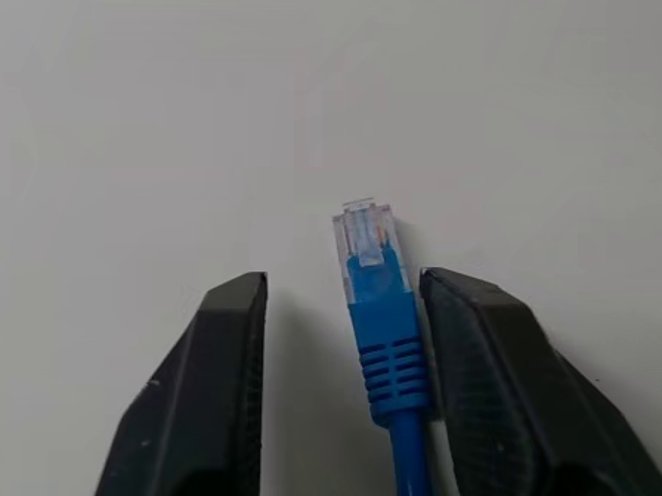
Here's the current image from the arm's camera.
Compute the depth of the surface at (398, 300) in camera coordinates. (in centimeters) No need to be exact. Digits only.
10
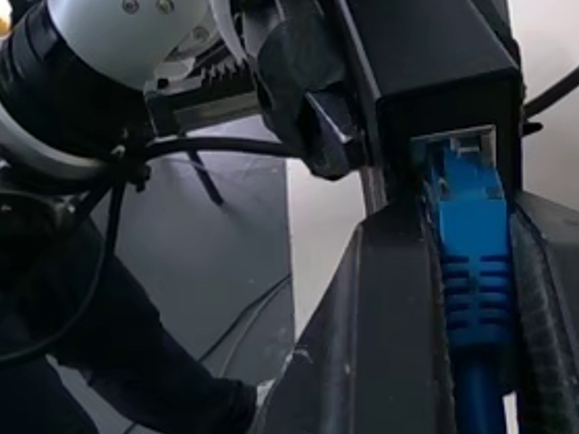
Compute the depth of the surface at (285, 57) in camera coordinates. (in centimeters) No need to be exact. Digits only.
13
